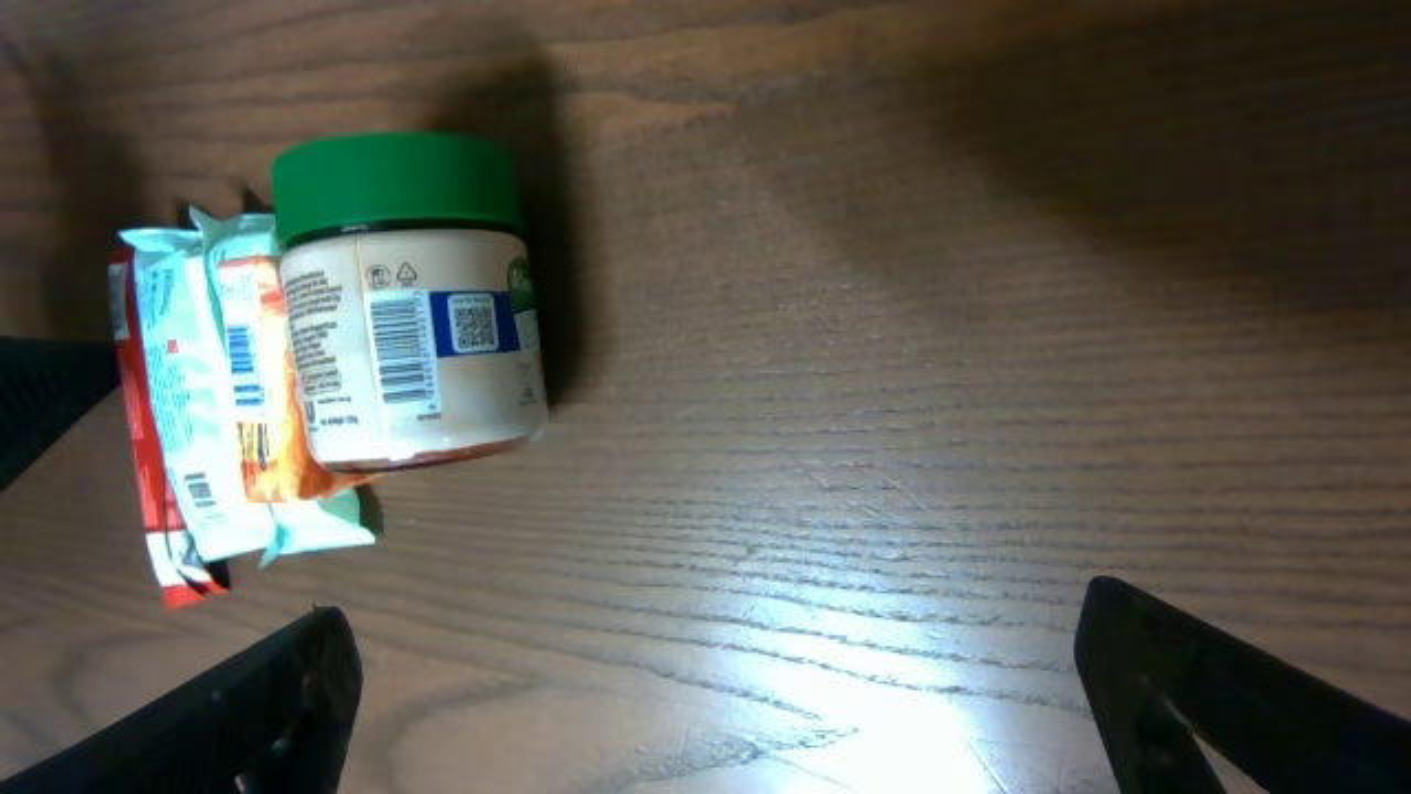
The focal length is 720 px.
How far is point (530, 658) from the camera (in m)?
0.250
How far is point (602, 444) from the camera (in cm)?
23.0
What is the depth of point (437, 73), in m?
0.237
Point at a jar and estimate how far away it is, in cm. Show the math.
Pixel: (404, 265)
Opposite edges: (383, 132), (434, 461)
Span in the image = √((434 - 383)² + (461 - 132)²) = 333 px
Actual span ≈ 8.4 cm
Depth = focal length × actual span / span in the image = 720 × 8.4 / 333 = 18.2 cm
